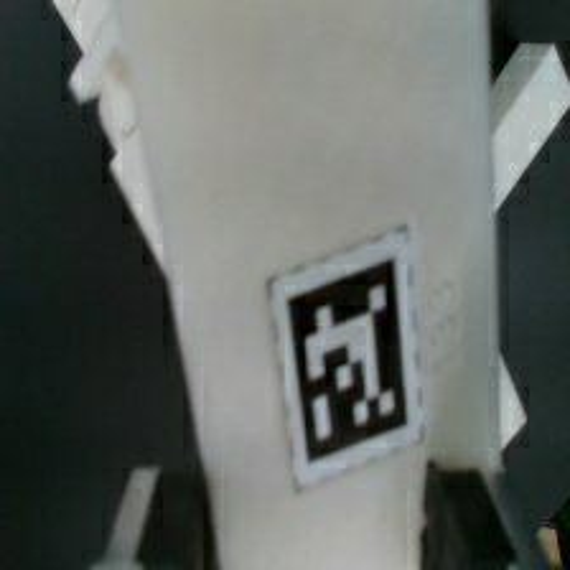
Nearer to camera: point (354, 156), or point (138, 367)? point (354, 156)
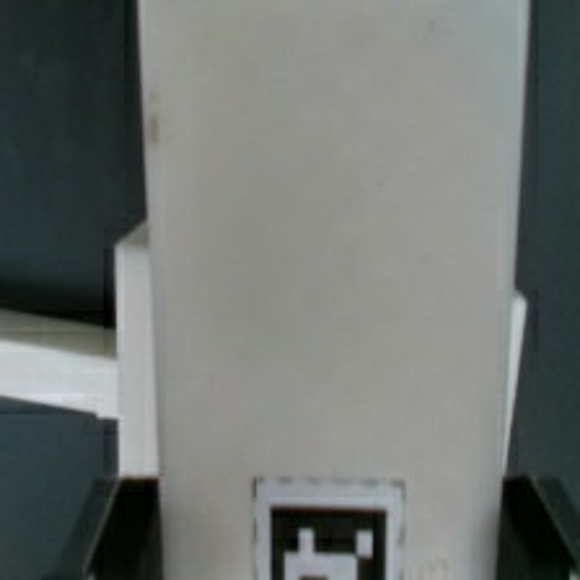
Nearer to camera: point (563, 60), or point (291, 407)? point (291, 407)
